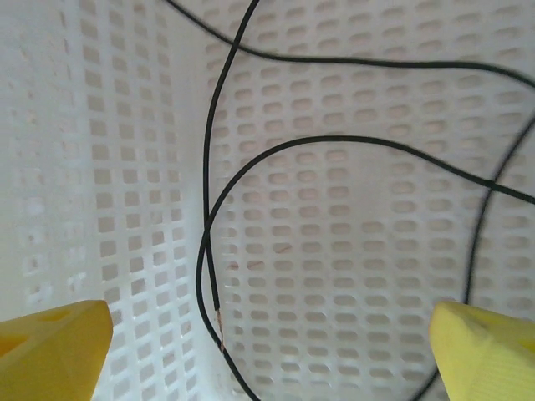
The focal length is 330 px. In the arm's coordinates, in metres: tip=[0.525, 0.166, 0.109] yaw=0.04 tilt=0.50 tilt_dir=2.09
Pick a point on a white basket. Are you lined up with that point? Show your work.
White basket: pixel (333, 271)
Going straight down, the gripper lands at: (308, 259)
Offset right in the image ≈ 0.014 m
Offset up in the image ≈ -0.006 m
Image right, in the arm's axes = (cos(yaw), sin(yaw)) = (cos(0.04), sin(0.04)) = (0.999, 0.040)
Image up, in the arm's axes = (-sin(yaw), cos(yaw)) = (-0.040, 0.999)
Move = offset right × image right + offset up × image up = 0.014 × (0.999, 0.040) + (-0.006) × (-0.040, 0.999) = (0.014, -0.005) m
Target = tip + move = (0.525, 0.166) + (0.014, -0.005) = (0.539, 0.161) m
Length of the move = √(0.014² + (-0.005)²) = 0.015 m
Lined up (within 0.02 m)? 0.015 < 0.02, so yes
